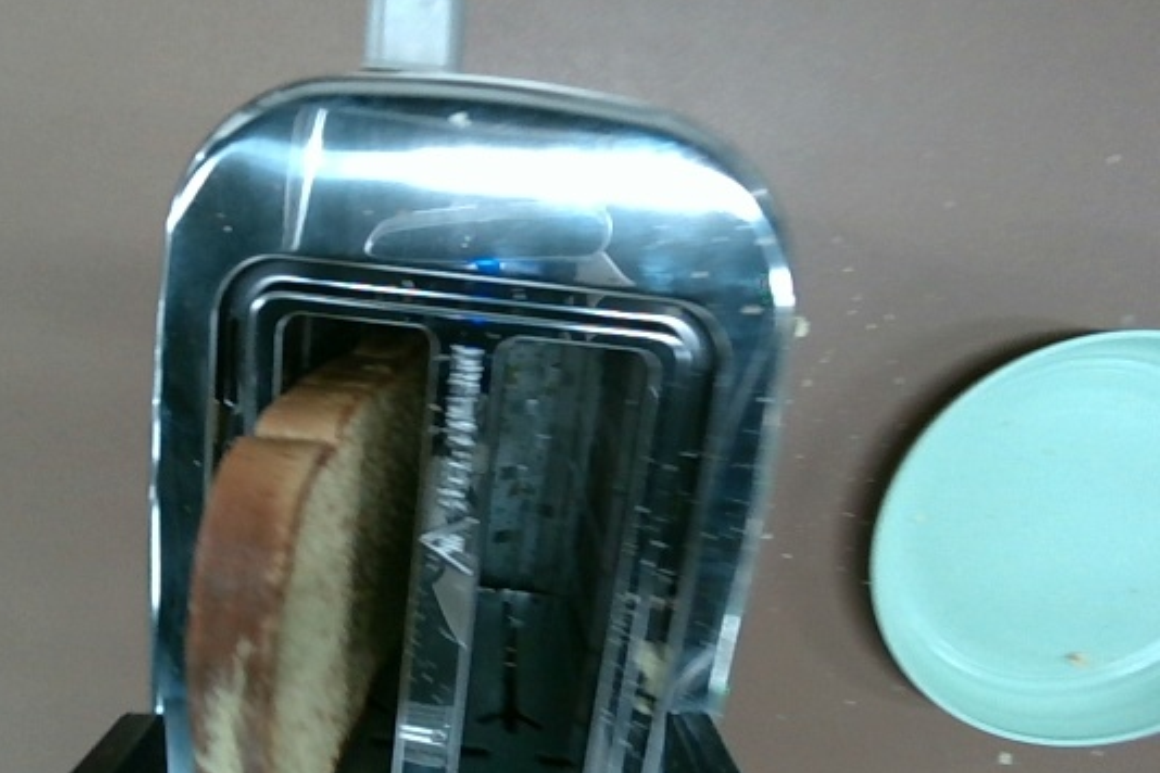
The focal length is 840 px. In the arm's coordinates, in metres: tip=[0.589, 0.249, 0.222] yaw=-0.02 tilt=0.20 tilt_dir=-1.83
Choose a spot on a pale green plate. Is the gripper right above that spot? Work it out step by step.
Pale green plate: at (1017, 530)
Going straight down, the gripper lands at: (439, 602)
Offset right in the picture ≈ 0.252 m
Offset up in the picture ≈ -0.060 m, after correcting for the viewing angle (in raw pixels, the point is above the landing spot)
Picture right, in the arm's axes = (cos(yaw), sin(yaw)) = (cos(-0.02), sin(-0.02)) = (1.000, -0.020)
Picture up, in the arm's axes = (-sin(yaw), cos(yaw)) = (0.020, 1.000)
Move = offset right × picture right + offset up × picture up = 0.252 × (1.000, -0.020) + (-0.060) × (0.020, 1.000) = (0.251, -0.065) m
Goal = tip + move = (0.589, 0.249) + (0.251, -0.065) = (0.840, 0.184) m
Distance to move = √(0.251² + (-0.065)²) = 0.259 m
Lined up (within 0.02 m)? 0.259 ≥ 0.02, so no
